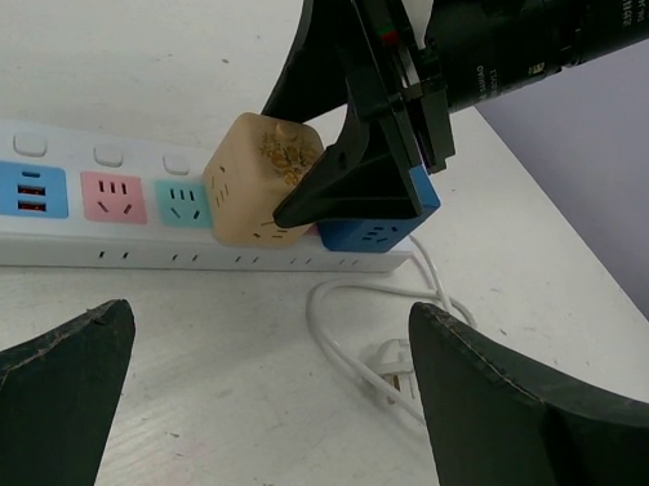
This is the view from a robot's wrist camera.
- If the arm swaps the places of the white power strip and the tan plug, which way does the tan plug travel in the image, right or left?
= left
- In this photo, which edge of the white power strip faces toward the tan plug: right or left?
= right
